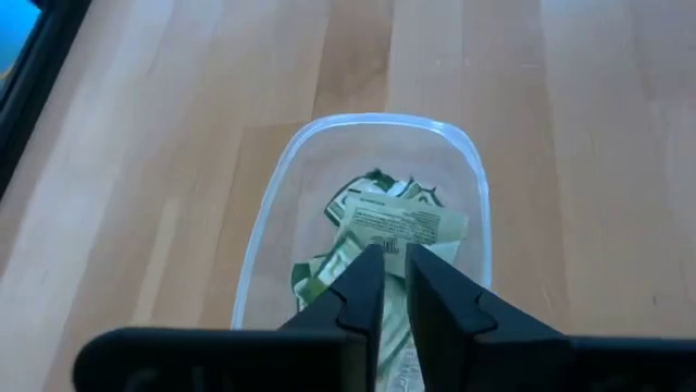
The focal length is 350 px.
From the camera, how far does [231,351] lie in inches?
1.37

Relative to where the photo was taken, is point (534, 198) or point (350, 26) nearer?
point (534, 198)

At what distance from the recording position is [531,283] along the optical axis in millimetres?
169

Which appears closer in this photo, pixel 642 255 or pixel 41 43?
pixel 642 255

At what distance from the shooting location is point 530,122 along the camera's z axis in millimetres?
198

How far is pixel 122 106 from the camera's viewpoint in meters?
0.275

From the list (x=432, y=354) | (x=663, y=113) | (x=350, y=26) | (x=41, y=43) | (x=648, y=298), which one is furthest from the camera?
(x=41, y=43)

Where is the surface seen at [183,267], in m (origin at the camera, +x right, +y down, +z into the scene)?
(-0.102, 0.041, 0.212)

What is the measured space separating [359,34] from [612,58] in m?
0.156

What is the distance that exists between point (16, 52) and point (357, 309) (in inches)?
16.14

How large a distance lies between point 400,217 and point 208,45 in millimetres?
220

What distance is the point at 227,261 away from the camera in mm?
207

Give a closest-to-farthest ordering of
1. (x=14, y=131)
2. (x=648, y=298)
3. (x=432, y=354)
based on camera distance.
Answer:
1. (x=432, y=354)
2. (x=648, y=298)
3. (x=14, y=131)

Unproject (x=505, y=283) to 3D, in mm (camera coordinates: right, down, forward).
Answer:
(75, 41, 171)

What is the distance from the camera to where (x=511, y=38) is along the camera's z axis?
8.63 inches

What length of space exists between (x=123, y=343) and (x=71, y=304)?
0.246 metres

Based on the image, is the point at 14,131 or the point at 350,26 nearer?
the point at 350,26

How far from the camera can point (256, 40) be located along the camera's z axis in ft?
0.879

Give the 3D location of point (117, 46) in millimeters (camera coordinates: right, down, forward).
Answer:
(-202, -133, 302)

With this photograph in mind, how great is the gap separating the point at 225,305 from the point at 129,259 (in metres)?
0.077

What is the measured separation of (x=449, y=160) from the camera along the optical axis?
19.8 cm

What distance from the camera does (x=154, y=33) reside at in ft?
0.977

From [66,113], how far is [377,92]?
10.12 inches
